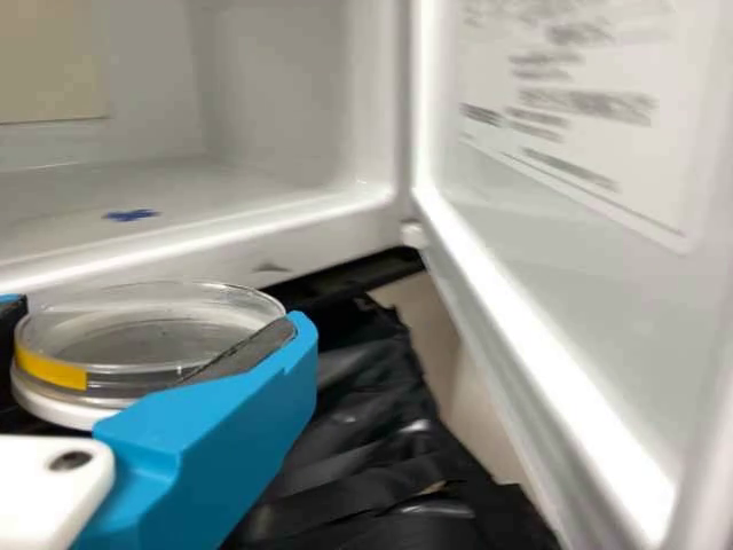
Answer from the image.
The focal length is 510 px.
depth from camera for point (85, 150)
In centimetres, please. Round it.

I'd estimate 43 centimetres.

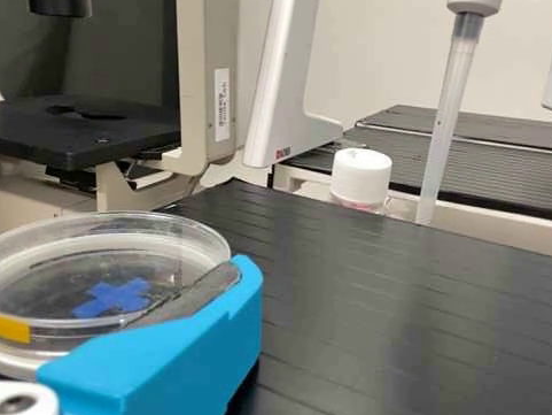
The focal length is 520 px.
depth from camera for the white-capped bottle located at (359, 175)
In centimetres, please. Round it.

I'd estimate 34 centimetres.

